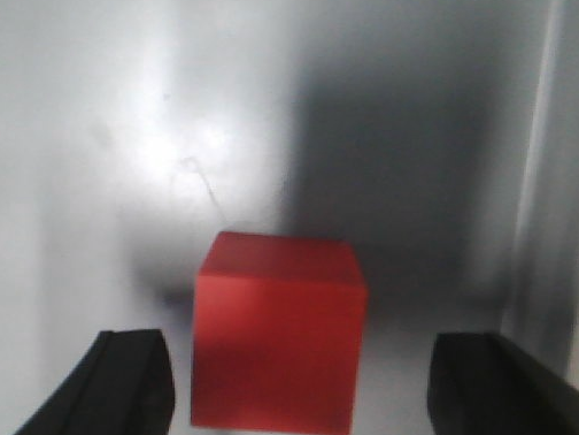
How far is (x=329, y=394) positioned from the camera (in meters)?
0.12

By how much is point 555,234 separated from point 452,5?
62 mm

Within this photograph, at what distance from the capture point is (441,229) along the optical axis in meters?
0.15

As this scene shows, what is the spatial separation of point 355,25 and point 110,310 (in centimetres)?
9.9

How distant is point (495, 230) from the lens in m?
0.15

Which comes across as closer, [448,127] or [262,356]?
[262,356]

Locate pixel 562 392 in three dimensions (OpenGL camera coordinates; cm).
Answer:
(4.3, -2.8, -9.1)

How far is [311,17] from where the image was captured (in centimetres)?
13.8

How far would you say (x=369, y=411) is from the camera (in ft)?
0.53

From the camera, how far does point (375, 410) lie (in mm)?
162

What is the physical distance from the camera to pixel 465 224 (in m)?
0.15

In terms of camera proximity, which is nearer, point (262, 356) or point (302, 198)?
point (262, 356)

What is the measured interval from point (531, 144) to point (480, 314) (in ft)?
0.15

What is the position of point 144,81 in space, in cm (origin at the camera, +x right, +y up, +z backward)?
(-3.6, 3.4, -14.3)

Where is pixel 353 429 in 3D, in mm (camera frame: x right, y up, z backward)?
(18, -61, -164)

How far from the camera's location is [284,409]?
0.384 ft

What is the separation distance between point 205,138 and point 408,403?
9.3cm

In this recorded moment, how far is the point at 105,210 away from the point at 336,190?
6.1 cm

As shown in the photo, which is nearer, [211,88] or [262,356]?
[262,356]

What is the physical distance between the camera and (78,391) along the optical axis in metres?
0.09

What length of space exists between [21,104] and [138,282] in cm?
5.5
